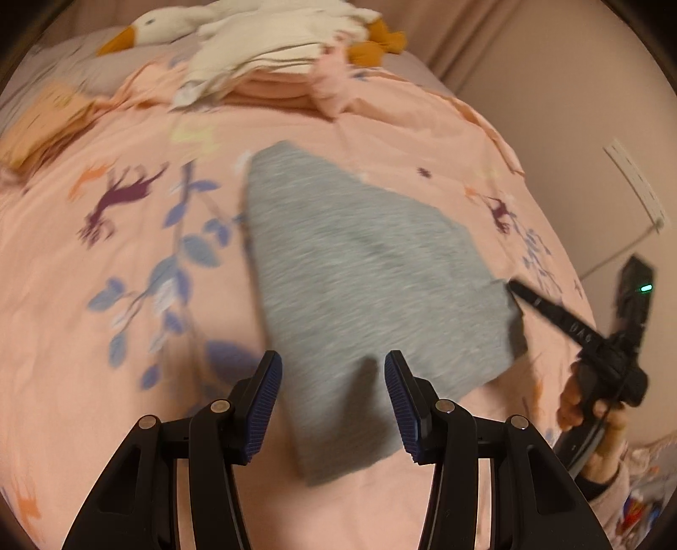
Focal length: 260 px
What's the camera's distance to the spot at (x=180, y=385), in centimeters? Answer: 14.3 centimeters from the camera.
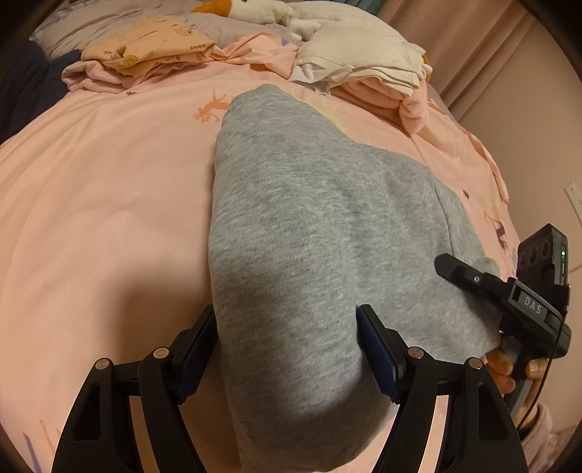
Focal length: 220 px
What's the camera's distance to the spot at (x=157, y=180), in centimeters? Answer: 14.4 centimeters from the camera.
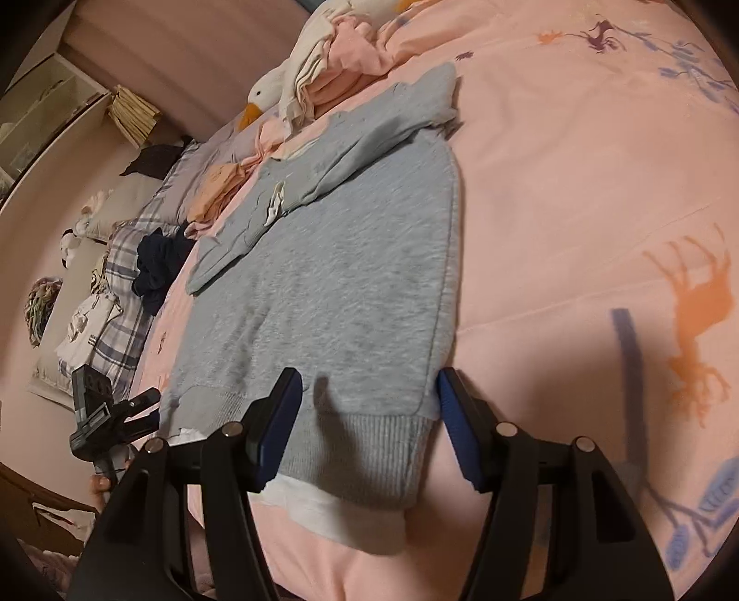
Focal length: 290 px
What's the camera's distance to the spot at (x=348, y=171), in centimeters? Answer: 24.7 centimeters from the camera.
